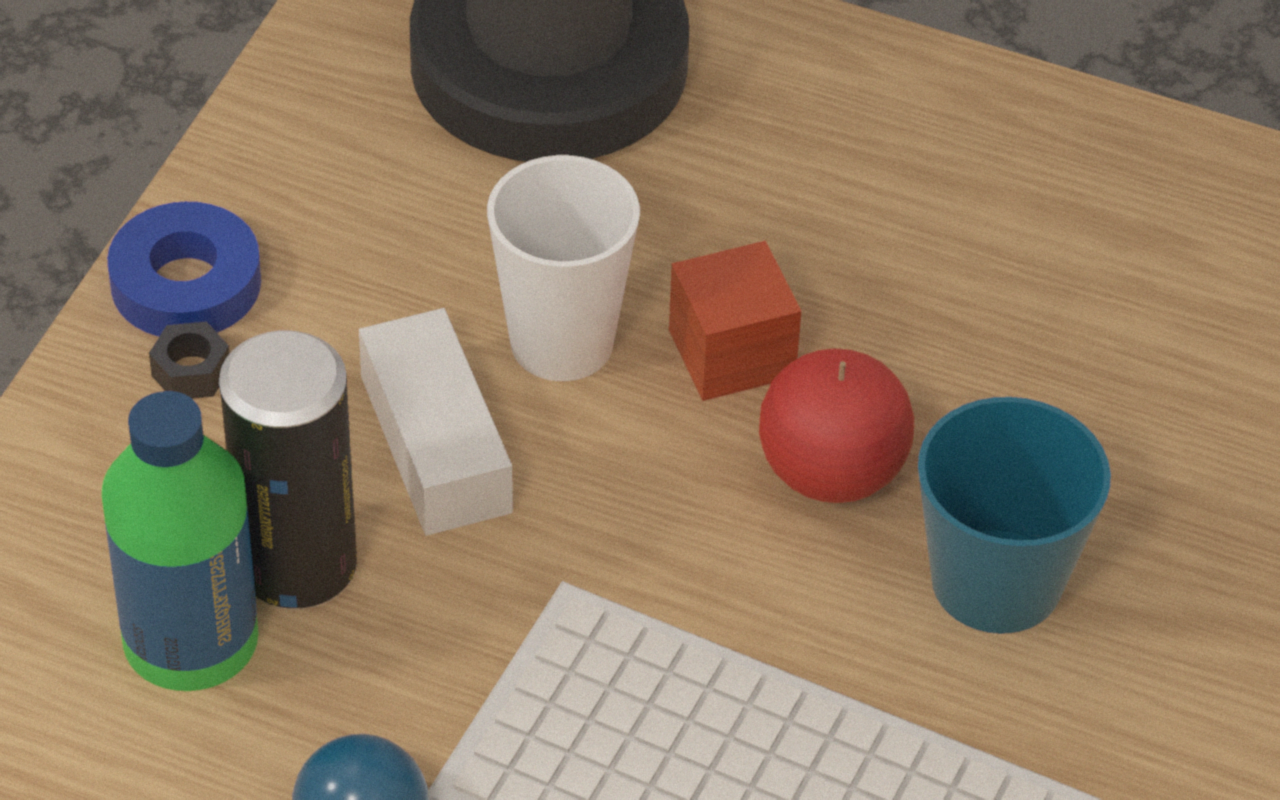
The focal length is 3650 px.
The distance from the camera to the cup at (562,295) is 5.4 feet.
The can at (293,465) lies at roughly 5.0 feet from the camera.
The estimated depth of the point at (1157,530) from the camera is 5.4 feet.
The point at (627,642) sits 5.2 feet from the camera.
From where the picture was taken, the point at (510,278) is about 5.4 feet away.
Measured from the camera, the point at (571,164) is 5.5 feet away.
The image puts the point at (1219,700) at a depth of 5.2 feet.
The segment joining the can at (293,465) and the cup at (562,295) has a length of 0.6 feet.
